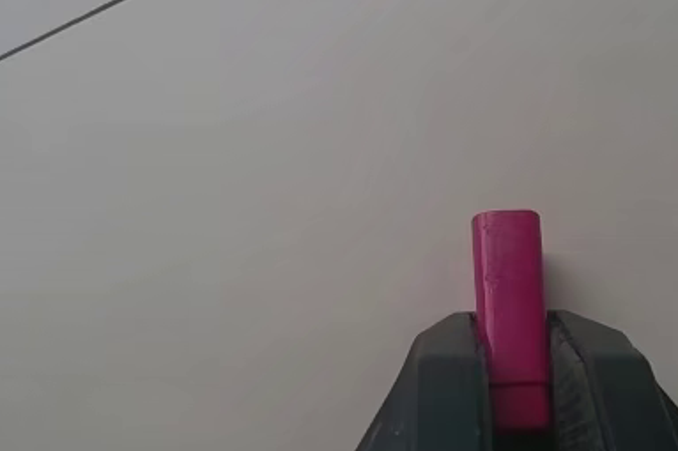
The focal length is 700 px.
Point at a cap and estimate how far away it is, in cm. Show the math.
Pixel: (512, 289)
Edges: (504, 212), (519, 430)
Apparent span = √((519 - 504)² + (430 - 212)²) = 219 px
Real span ≈ 3.1 cm
Depth = focal length × real span / apparent span = 700 × 3.1 / 219 = 9.9 cm
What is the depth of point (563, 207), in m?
0.111
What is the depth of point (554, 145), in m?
0.115
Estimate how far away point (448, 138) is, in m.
0.118
